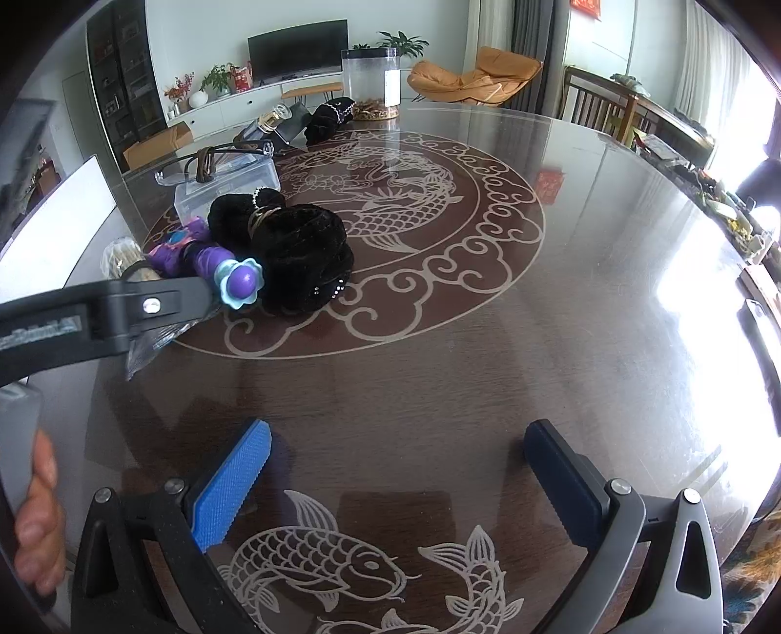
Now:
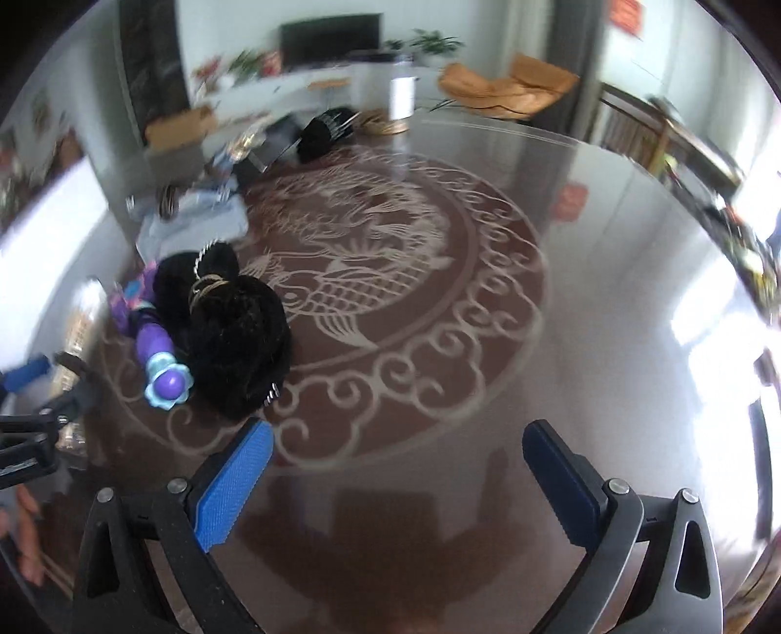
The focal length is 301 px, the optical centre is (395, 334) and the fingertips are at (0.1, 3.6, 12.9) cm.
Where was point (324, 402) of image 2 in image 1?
[386, 291]
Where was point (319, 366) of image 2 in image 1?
[375, 268]
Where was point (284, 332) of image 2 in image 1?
[345, 241]
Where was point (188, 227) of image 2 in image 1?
[226, 185]
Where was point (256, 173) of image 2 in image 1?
[282, 145]
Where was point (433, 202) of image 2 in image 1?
[437, 162]
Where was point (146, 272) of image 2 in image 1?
[186, 225]
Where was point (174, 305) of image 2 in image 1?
[230, 235]
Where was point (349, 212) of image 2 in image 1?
[370, 172]
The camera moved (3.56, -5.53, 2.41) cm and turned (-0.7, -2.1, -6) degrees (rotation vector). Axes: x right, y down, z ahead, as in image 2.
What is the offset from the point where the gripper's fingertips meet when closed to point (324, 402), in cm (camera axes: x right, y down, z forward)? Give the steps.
Same point in image 1: (386, 291)
Lens distortion: small
Corrected for the turn = (386, 291) rotated by (0.7, 2.1, 6) degrees = (402, 287)
Shift in y = 287 - 402 = -115 px
Pixels from centre = 287 - 334 = -47 px
Depth = (focal length · move down - pixels from centre · move ahead) / shift = (301 · (-5.53) - (-47) · 2.41) / (-115) = (-1664.53 - (-113.27)) / (-115) = -1551.26 / (-115) = 13.5 cm
Right of the camera ≈ -3.3 cm
Down from the camera ≈ 3.2 cm
From the fingertips = (right, down, depth) - fingertips = (-3.3, 3.2, 13.5) - (0.1, 3.6, 12.9) = (-3.4, -0.4, 0.6) cm
If I closed now, would that point be between the fingertips? maybe
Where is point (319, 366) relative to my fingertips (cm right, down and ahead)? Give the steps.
Same point in image 1: (375, 268)
Lens distortion: small
Corrected for the turn = (375, 268) rotated by (0.7, 2.1, 6) degrees = (393, 263)
Shift in y = 263 - 366 = -103 px
Pixels from centre = 263 - 334 = -71 px
Depth = (focal length · move down - pixels from centre · move ahead) / shift = (301 · (-5.53) - (-71) · 2.41) / (-103) = (-1664.53 - (-171.11)) / (-103) = -1493.42 / (-103) = 14.5 cm
Right of the camera = (x - centre x) · depth / focal length = (319 - 395) · 14.5 / 301 = -3.7 cm
Down from the camera = (y - centre y) · depth / focal length = (366 - 334) · 14.5 / 301 = 1.5 cm
From the fingertips = (right, down, depth) - fingertips = (-3.7, 1.5, 14.5) - (0.1, 3.6, 12.9) = (-3.8, -2.1, 1.6) cm
If I closed now, would that point be between the fingertips? no
